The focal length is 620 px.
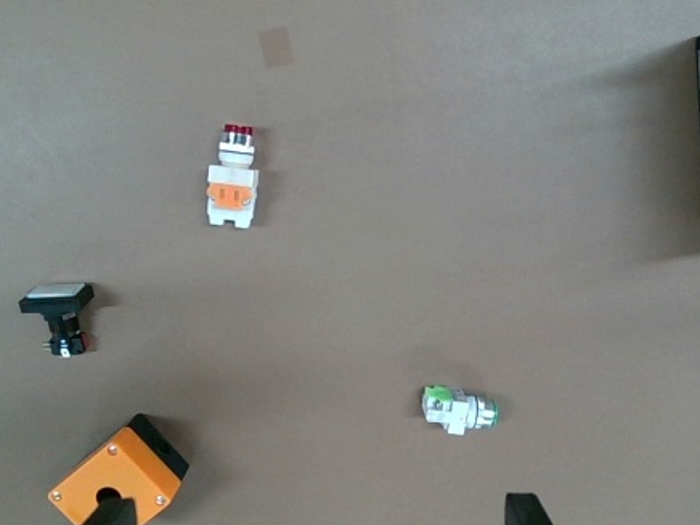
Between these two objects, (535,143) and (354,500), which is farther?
(354,500)

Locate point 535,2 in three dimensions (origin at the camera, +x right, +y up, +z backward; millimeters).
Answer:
(155, 217, -517)

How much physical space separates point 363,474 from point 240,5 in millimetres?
433

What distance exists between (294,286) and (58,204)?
21.7 centimetres

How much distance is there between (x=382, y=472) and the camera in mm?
588

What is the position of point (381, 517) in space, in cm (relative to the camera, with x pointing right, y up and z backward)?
(3.0, -24.8, -59.6)

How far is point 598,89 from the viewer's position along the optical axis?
528 mm

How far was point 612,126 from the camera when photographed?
1.750 feet

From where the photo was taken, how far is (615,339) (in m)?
0.565

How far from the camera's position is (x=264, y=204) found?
54.6 centimetres

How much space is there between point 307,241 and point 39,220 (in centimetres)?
23.5

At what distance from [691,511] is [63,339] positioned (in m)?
0.614

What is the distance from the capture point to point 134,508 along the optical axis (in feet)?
0.526

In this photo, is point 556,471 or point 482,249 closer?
point 482,249

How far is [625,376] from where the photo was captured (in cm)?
57.1

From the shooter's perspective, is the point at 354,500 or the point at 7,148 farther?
the point at 354,500

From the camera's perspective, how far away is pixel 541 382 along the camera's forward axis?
57.2cm

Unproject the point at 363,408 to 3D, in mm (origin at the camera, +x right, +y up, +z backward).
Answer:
(13, -136, -577)

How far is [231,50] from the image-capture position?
525 mm

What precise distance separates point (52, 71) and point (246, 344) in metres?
0.285

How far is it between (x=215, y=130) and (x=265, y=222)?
0.088 metres
